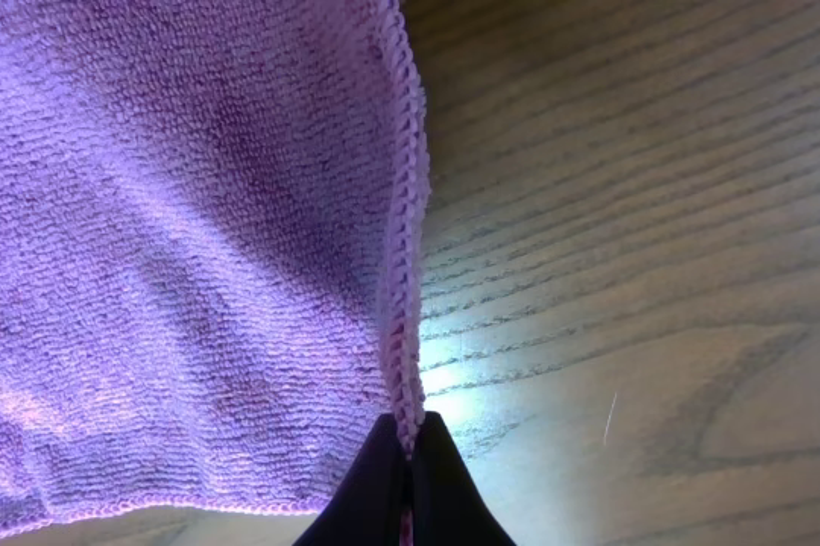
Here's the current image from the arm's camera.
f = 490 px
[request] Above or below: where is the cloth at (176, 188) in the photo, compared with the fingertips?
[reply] The cloth at (176, 188) appears above the fingertips in the photo.
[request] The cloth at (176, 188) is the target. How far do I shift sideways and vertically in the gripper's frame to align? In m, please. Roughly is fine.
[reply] Go 0.05 metres left and 0.04 metres up.
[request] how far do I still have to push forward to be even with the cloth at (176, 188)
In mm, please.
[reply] 38 millimetres forward.
